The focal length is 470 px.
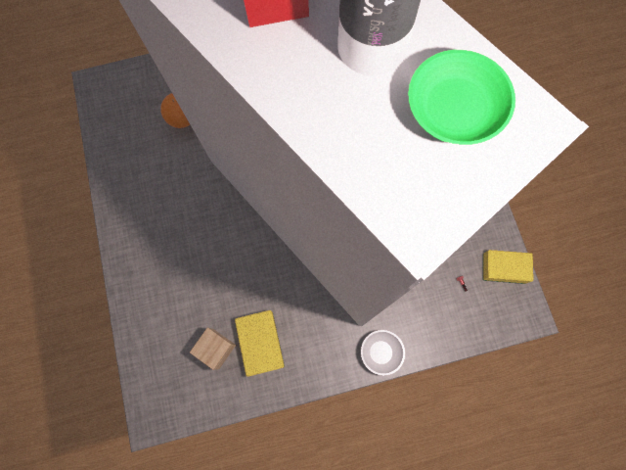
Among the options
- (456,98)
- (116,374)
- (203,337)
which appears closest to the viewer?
(456,98)

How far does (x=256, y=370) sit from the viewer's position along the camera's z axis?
0.878 m

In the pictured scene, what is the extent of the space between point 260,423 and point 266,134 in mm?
1456

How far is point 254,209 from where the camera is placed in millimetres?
978

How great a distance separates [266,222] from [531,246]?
1242 millimetres

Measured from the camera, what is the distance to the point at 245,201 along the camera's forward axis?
99.3 cm

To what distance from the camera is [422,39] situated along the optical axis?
41.2 centimetres

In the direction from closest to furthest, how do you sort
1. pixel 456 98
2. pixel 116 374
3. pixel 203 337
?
pixel 456 98, pixel 203 337, pixel 116 374

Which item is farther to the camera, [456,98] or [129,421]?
[129,421]

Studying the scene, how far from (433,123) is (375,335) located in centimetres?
58.7

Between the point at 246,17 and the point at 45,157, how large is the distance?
183.6cm

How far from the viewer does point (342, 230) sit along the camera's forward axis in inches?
17.75

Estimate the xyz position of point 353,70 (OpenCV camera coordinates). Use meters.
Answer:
(0.035, -0.141, 0.405)

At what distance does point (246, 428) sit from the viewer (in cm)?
166.5

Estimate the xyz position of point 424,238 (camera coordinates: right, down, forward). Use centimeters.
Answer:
(8.6, 0.3, 36.9)

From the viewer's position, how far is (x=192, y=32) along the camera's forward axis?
1.373 ft

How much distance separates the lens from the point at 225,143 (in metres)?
0.668

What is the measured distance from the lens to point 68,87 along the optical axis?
79.20 inches

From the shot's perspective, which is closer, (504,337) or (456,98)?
(456,98)

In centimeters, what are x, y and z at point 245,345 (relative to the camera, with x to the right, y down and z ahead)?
(-12.7, 20.6, 89.0)

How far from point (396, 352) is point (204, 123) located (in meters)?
0.539

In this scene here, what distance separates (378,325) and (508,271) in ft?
0.882

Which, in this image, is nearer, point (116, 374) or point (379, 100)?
point (379, 100)
